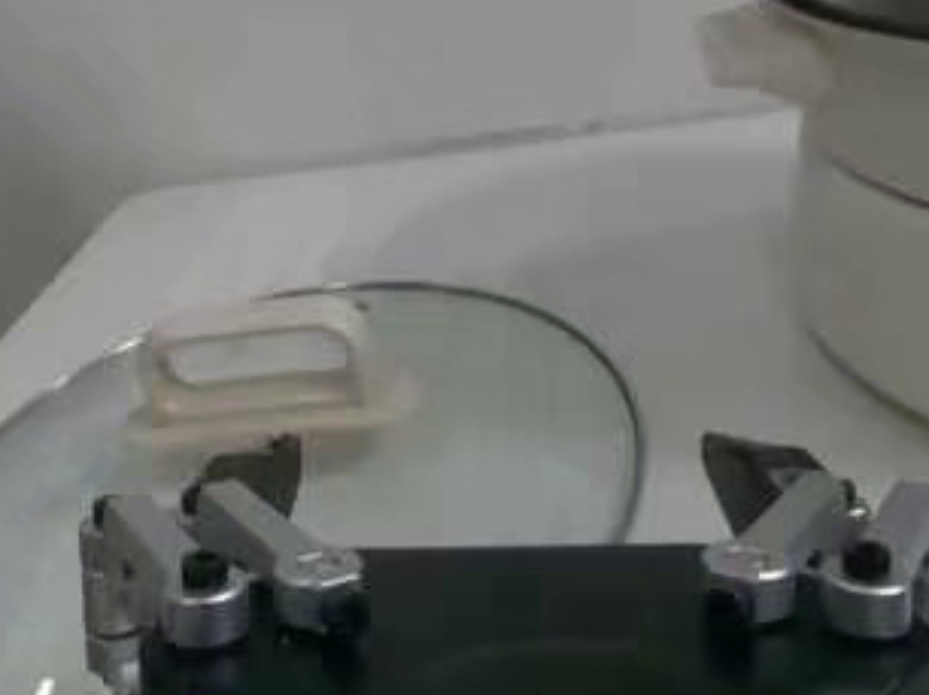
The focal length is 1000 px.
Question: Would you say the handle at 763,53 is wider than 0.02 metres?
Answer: yes

